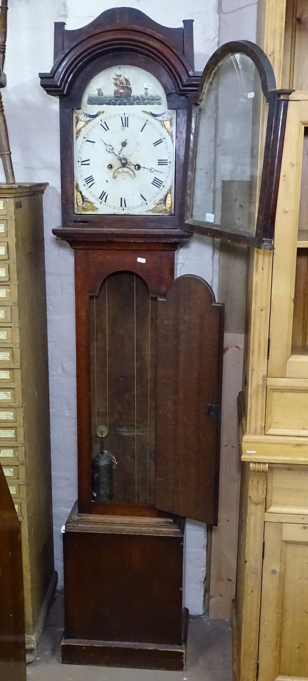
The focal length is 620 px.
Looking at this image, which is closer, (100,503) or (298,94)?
(298,94)

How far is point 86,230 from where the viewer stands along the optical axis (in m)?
1.95

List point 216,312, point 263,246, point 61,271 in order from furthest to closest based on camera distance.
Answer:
1. point 61,271
2. point 216,312
3. point 263,246

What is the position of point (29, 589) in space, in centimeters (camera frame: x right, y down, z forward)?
(-43, 86, 214)

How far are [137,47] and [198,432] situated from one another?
120 cm

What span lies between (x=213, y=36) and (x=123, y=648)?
6.89 feet

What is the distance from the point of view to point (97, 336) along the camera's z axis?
216cm

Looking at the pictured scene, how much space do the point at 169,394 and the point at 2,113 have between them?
105 cm

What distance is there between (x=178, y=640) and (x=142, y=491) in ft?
1.70

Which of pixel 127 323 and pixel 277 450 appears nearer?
pixel 277 450

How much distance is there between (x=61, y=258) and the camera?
2.27 m

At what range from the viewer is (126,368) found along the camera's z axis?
7.16ft

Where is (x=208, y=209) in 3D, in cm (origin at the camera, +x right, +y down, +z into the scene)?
(16, -39, 183)

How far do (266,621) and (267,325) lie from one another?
0.88m

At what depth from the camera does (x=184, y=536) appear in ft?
7.17

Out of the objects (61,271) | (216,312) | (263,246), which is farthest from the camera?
(61,271)

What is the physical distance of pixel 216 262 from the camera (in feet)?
7.20

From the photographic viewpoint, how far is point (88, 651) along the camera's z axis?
217 cm

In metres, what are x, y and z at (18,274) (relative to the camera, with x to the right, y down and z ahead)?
(-0.42, -0.21, 1.95)

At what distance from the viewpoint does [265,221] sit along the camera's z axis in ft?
4.83

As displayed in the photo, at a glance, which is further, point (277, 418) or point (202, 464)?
point (202, 464)

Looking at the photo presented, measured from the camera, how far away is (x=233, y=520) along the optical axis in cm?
234

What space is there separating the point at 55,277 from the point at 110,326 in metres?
0.31
